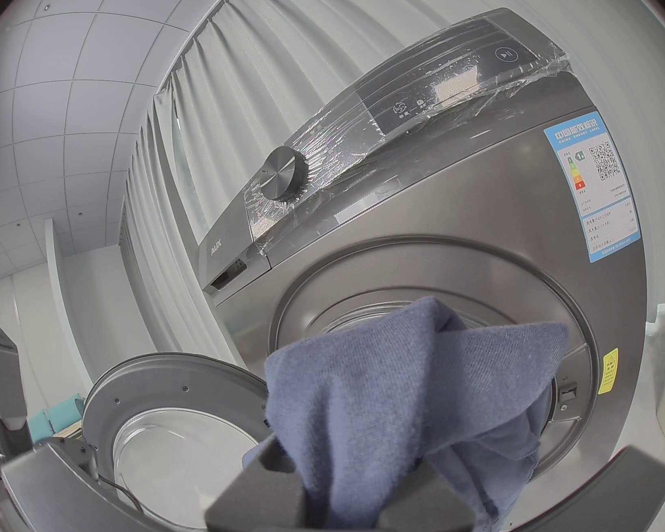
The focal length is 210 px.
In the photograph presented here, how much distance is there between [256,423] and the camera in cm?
27.1

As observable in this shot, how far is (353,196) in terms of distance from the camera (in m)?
0.19

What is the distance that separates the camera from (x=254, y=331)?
0.33 m

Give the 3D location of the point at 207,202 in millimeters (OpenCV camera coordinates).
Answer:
(-767, -397, 1161)

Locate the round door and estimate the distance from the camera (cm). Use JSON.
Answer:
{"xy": [180, 392], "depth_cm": 24.2}

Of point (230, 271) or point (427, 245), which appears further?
point (230, 271)

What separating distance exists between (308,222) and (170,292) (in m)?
2.10

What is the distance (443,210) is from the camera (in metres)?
0.15

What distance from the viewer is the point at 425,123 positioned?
0.454 feet

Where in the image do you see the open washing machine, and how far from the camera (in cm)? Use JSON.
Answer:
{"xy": [447, 213], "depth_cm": 15.4}

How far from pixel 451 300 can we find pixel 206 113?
5.339 feet

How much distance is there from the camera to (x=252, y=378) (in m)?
0.30

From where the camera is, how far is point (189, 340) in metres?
1.71

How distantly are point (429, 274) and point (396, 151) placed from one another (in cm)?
10.9

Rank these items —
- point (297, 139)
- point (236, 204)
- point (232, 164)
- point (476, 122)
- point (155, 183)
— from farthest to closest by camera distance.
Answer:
point (155, 183), point (232, 164), point (236, 204), point (297, 139), point (476, 122)

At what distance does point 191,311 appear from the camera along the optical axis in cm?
152.6

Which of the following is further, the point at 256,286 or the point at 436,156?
the point at 256,286

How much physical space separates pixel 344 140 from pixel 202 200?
1.35 m

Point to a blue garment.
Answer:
[416, 377]

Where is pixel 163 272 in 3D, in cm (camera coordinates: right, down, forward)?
(-157.3, 3.7, 164.5)
